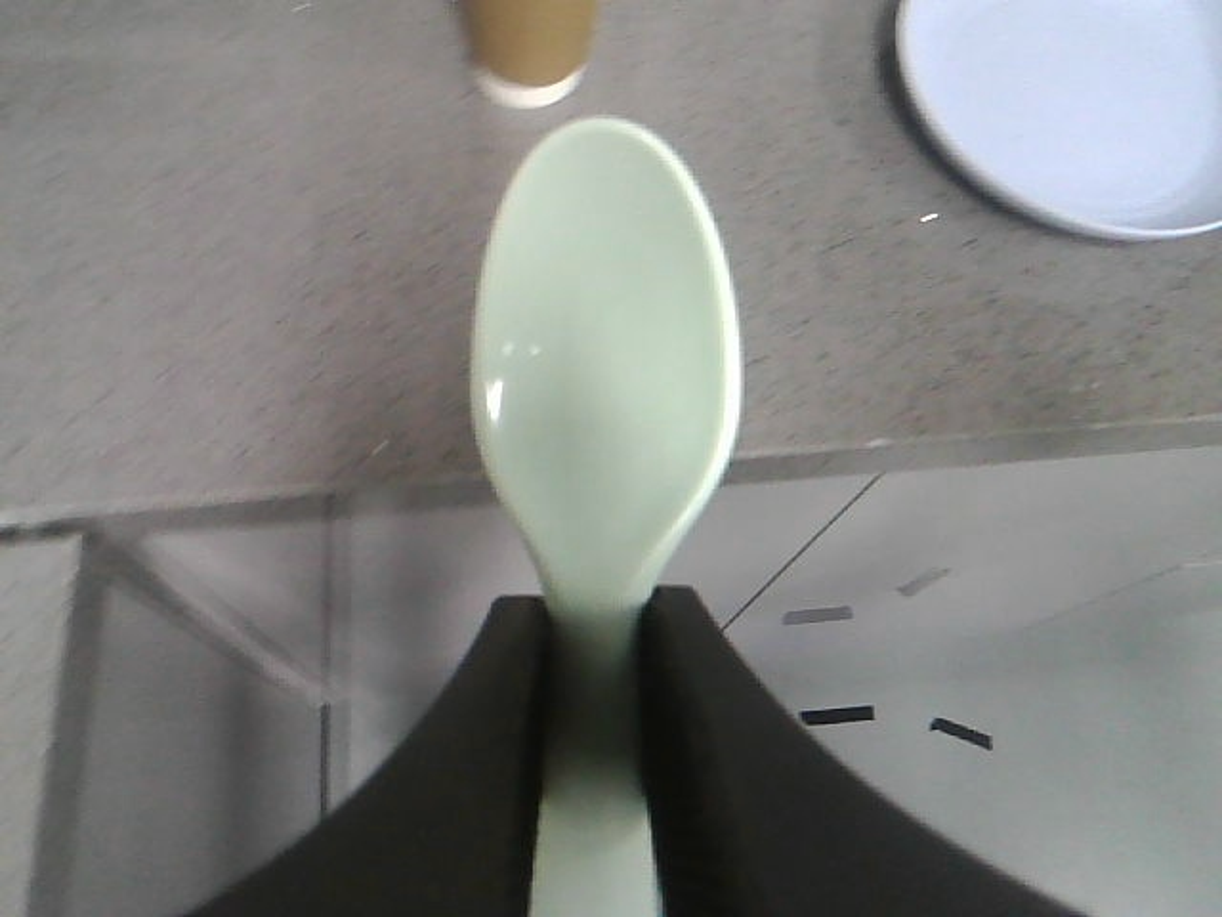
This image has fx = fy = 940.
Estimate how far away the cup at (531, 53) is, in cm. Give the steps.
Actual size ≈ 6.4 cm
Endpoints: (472, 53), (589, 53)
Size in the image = 589 - 472 = 117 px
Depth = focal length · actual size / size in the image = 940 · 6.4 / 117 = 51.4 cm
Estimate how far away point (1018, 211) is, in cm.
49.6
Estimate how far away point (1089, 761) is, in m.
1.118
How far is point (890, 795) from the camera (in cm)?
86.6
